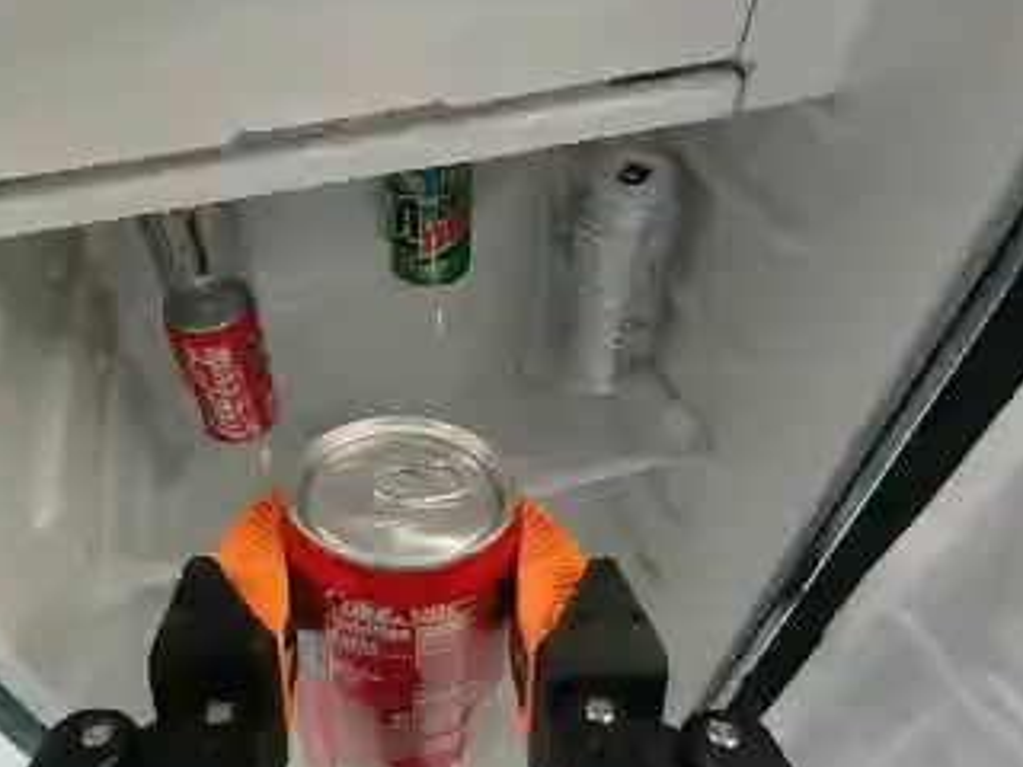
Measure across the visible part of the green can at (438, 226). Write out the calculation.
Actual size ≈ 7.0 cm
Opposite edges: (385, 226), (471, 226)
Size in the image = 471 - 385 = 86 px
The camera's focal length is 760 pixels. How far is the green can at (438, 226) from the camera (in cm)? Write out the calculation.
Distance = focal length * actual size / size in the image = 760 * 7.0 / 86 = 61.9 cm
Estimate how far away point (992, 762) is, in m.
0.277
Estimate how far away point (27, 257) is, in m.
0.426
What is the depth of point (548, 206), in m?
0.636
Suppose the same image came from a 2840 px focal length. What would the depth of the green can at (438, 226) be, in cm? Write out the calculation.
Distance = focal length * actual size / size in the image = 2840 * 7.0 / 86 = 231.2 cm
